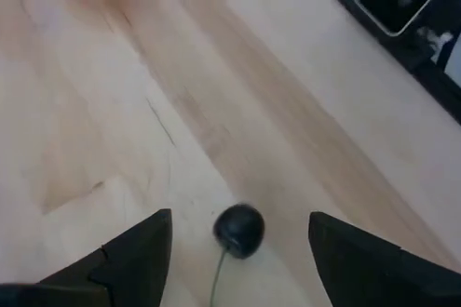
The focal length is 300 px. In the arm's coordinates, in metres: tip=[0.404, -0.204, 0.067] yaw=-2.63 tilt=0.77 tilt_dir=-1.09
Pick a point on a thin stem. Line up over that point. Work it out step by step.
Thin stem: pixel (217, 274)
Going straight down, the gripper lands at: (235, 238)
Gap right in the picture: about -0.008 m
Gap up in the picture: about -0.014 m
Picture right, in the arm's axes = (cos(yaw), sin(yaw)) = (cos(-2.63), sin(-2.63)) = (-0.872, -0.490)
Picture up, in the arm's axes = (-sin(yaw), cos(yaw)) = (0.490, -0.872)
Move = gap right * picture right + gap up * picture up = -0.008 * (-0.872, -0.490) + (-0.014) * (0.490, -0.872) = (0.000, 0.016) m
Goal = tip + move = (0.404, -0.204) + (0.000, 0.016) = (0.404, -0.188) m
Distance to move = sqrt(0.000^2 + 0.016^2) = 0.016 m
Lined up already (within 0.02 m)? 0.016 < 0.02, so yes
